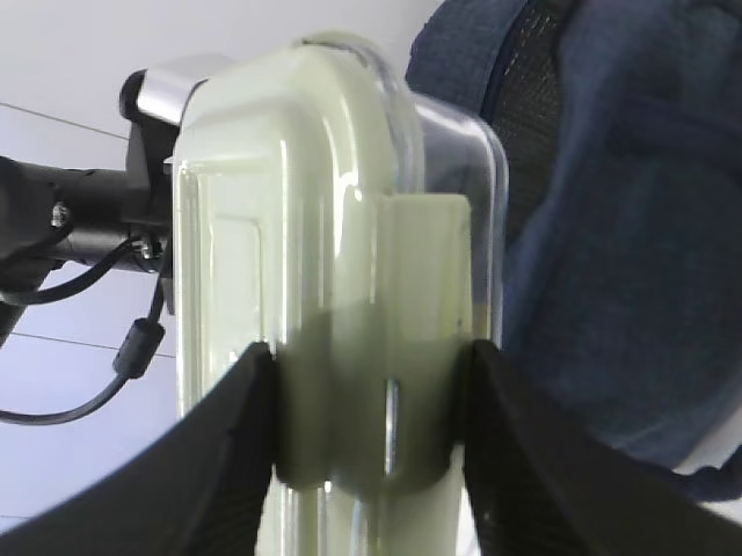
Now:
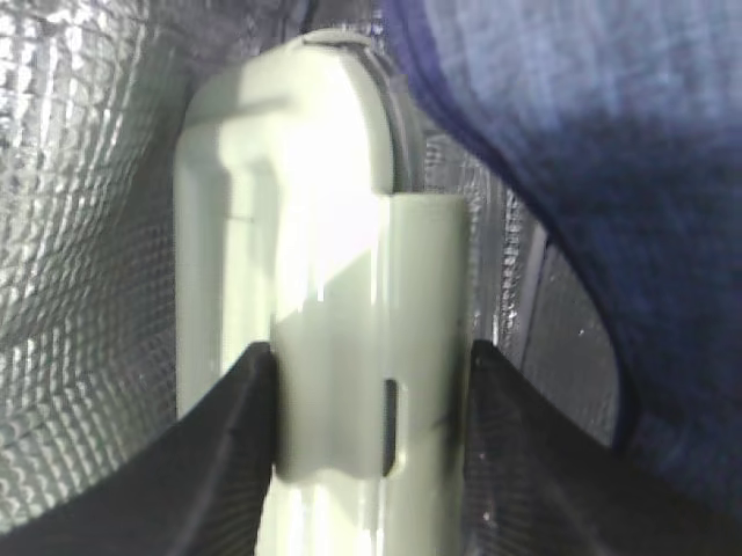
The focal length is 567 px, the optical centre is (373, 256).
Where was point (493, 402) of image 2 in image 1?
on the gripper
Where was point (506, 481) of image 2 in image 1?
on the gripper
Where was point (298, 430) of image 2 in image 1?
moved
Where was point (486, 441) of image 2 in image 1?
on the gripper
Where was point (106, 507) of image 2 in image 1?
on the gripper
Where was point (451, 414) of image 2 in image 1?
on the gripper
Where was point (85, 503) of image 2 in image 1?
on the gripper
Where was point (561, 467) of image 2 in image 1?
on the gripper
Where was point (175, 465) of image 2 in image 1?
on the gripper
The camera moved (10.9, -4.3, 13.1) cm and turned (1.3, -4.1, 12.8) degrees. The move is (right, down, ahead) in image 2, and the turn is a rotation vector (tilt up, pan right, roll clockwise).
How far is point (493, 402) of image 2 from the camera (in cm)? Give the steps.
In image 1: it moves with the camera, so can't triangulate
Depth by eye ~ 9.2 cm
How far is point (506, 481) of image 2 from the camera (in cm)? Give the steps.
In image 1: it moves with the camera, so can't triangulate
Depth by eye ~ 8.4 cm
